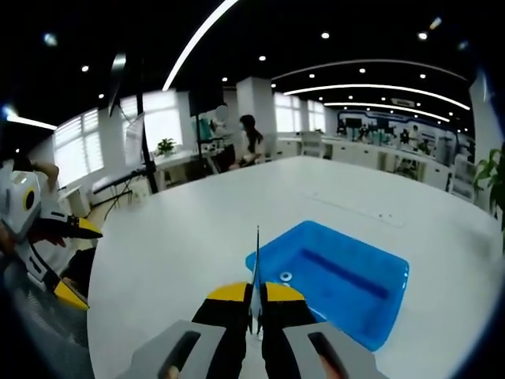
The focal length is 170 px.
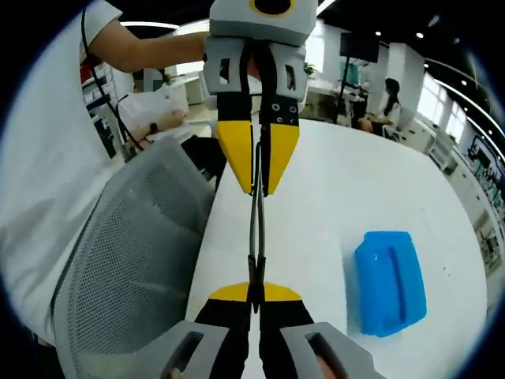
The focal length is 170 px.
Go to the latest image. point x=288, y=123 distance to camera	0.098m.
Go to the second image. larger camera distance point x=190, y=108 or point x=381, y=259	Point x=190, y=108.
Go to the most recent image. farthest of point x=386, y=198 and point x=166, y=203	Point x=386, y=198.
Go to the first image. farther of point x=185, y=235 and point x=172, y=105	Point x=172, y=105.
